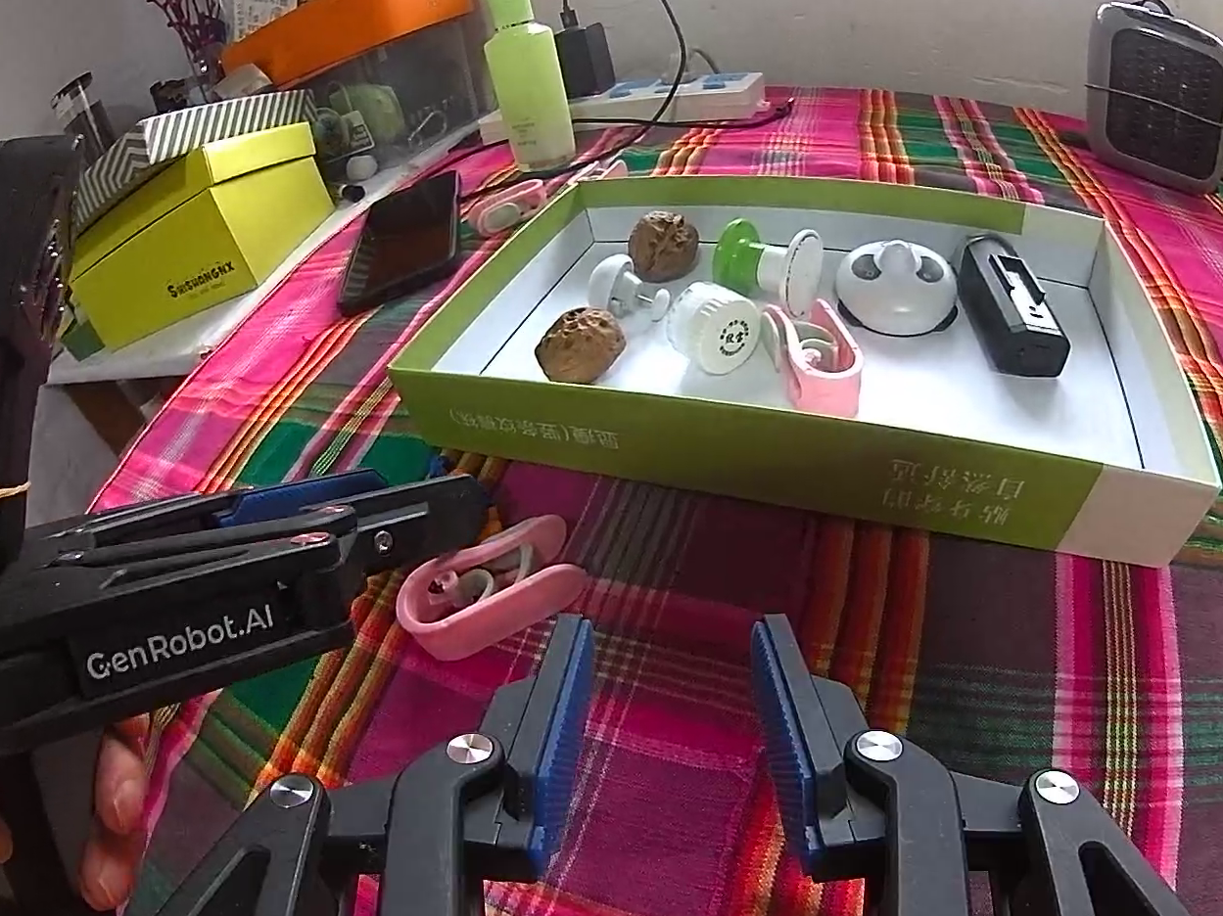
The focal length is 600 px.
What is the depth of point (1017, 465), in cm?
11.8
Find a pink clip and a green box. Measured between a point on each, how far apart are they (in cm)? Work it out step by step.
Pink clip: at (466, 601), depth ≈ 14.8 cm
Green box: at (972, 450), depth ≈ 12.0 cm
Offset in the image plane ≈ 12.5 cm
Depth offset = 14.8 - 12.0 = 2.8 cm
Distance = √(offset in the image plane² + depth offset²) = √(12.5² + 2.8²) = 12.8 cm
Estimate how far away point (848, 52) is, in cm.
48.0
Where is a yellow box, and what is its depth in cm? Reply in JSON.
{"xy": [211, 225], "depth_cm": 32.8}
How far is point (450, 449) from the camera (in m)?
0.199
